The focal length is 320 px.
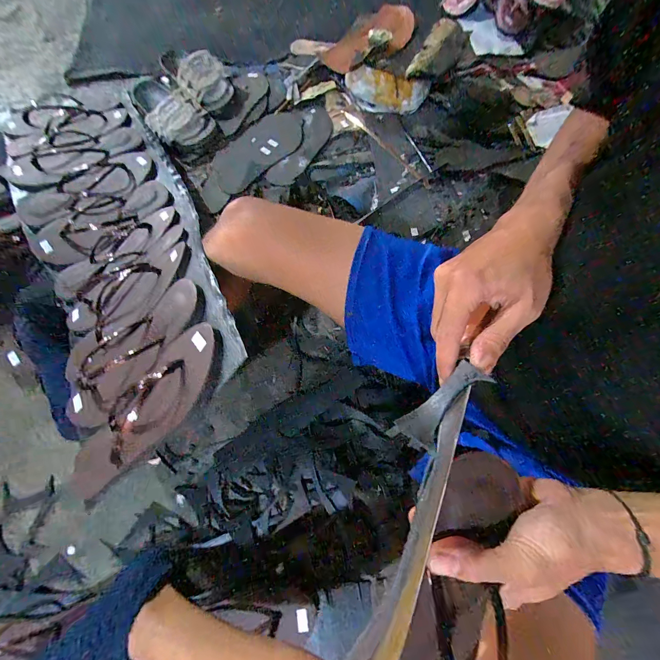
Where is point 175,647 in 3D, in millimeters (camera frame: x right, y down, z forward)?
(-162, 331, 336)

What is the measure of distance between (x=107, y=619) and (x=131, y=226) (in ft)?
1.910

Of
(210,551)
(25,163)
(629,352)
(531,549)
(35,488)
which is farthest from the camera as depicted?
(25,163)

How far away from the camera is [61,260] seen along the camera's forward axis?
21.95 inches

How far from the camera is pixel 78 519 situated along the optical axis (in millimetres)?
489

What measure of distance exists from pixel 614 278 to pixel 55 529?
2.522 ft

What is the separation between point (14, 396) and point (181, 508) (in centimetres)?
32.9

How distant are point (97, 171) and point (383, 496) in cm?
75.3

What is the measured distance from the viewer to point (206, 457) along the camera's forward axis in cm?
50.6

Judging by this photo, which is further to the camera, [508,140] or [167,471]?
[508,140]

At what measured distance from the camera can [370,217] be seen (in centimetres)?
64.5

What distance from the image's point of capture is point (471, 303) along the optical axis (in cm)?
24.1

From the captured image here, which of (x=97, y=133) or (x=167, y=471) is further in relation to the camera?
(x=97, y=133)

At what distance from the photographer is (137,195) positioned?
0.593 metres

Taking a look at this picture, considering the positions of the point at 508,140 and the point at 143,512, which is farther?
the point at 508,140

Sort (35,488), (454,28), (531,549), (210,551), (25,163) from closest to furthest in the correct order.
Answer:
(531,549), (210,551), (35,488), (25,163), (454,28)

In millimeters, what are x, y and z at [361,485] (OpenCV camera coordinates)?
(47, 233, 483)

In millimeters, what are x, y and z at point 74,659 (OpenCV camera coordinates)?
(-331, 427, 417)

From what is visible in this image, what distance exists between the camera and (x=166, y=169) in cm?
62.8

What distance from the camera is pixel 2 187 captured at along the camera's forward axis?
577mm

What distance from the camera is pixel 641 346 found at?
0.269 m

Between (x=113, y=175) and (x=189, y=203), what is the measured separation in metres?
0.164

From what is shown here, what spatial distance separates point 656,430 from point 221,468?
51.1cm
